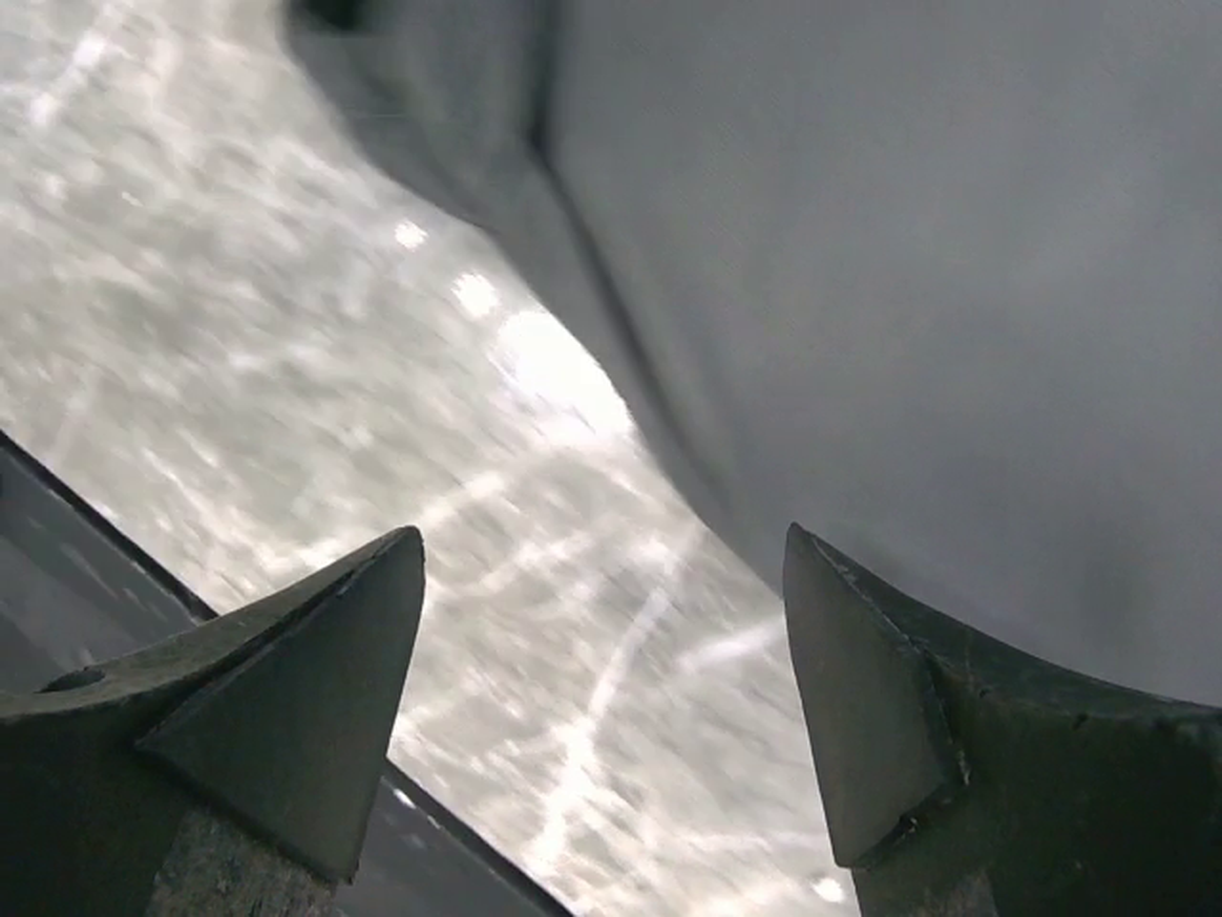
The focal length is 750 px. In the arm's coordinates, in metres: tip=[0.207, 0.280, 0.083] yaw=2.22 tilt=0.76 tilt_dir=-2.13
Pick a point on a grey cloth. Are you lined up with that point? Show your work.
Grey cloth: at (884, 256)
Spot straight below the gripper: (688, 477)
Offset right in the picture ≈ 0.050 m
Offset up in the picture ≈ 0.060 m
Picture right, in the arm's axes = (cos(yaw), sin(yaw)) = (cos(2.22), sin(2.22)) = (-0.605, 0.797)
Picture up, in the arm's axes = (-sin(yaw), cos(yaw)) = (-0.797, -0.605)
Move = offset right · picture right + offset up · picture up = 0.050 · (-0.605, 0.797) + 0.060 · (-0.797, -0.605) = (-0.078, 0.004) m
New position = tip + move = (0.207, 0.280) + (-0.078, 0.004) = (0.129, 0.284) m
Distance to move = √((-0.078)² + 0.004²) = 0.078 m
Lined up (within 0.02 m)? 0.078 ≥ 0.02, so no
